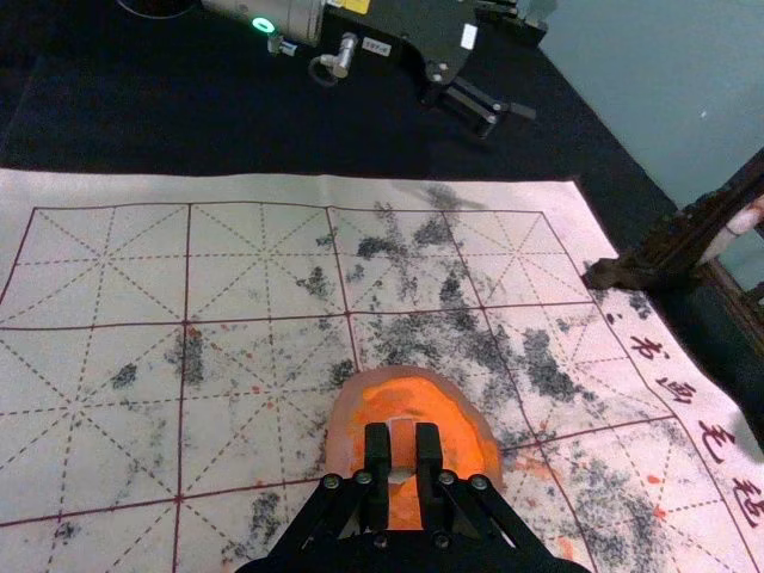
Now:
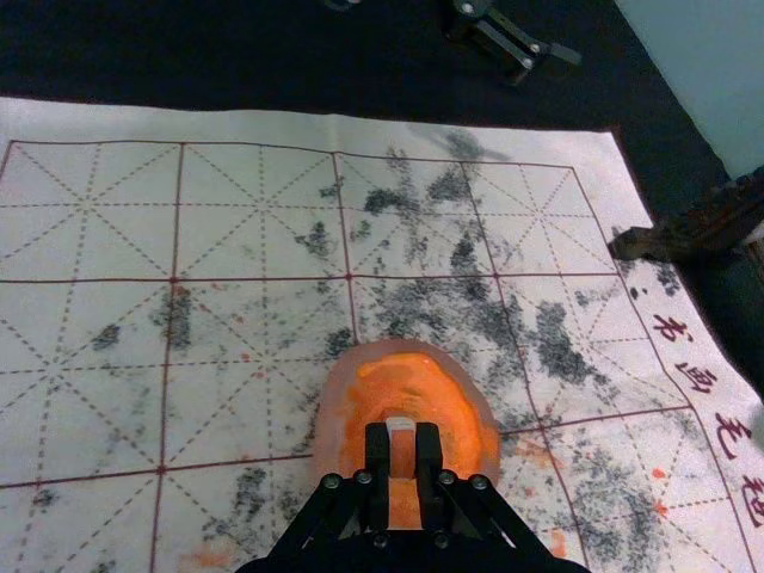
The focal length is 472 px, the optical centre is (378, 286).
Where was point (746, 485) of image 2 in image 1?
[737, 487]
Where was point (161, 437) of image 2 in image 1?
[178, 467]
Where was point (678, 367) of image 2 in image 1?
[659, 382]
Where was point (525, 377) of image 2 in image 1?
[518, 397]
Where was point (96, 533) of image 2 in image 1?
[116, 561]
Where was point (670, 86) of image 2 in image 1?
[620, 142]
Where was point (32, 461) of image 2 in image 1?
[54, 495]
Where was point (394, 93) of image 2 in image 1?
[377, 156]
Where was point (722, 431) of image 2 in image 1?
[707, 437]
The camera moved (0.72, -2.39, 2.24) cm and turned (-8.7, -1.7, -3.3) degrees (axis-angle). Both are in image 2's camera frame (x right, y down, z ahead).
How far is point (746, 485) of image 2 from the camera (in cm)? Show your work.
Match in image 1: (737, 487)
Lens distortion: small
Without the rotation = (737, 487) rotated by (8.7, 1.7, 3.3) degrees = (729, 430)
Parallax in y = 430 - 485 = -55 px
Pixels from centre = 430 - 286 = 144 px
Depth = (focal length * move down - pixels from centre * move ahead) / parallax = (472 * (-2.39) - 144 * 2.24) / (-55) = (-1128.08 - 322.56) / (-55) = -1450.64 / (-55) = 26.4 cm
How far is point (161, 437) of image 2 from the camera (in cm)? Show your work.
Match in image 1: (178, 467)
Lens distortion: small
Without the rotation = (178, 467) rotated by (8.7, 1.7, 3.3) degrees = (195, 377)
Parallax in y = 377 - 437 = -60 px
Pixels from centre = 377 - 286 = 91 px
Depth = (focal length * move down - pixels from centre * move ahead) / parallax = (472 * (-2.39) - 91 * 2.24) / (-60) = (-1128.08 - 203.84) / (-60) = -1331.92 / (-60) = 22.2 cm
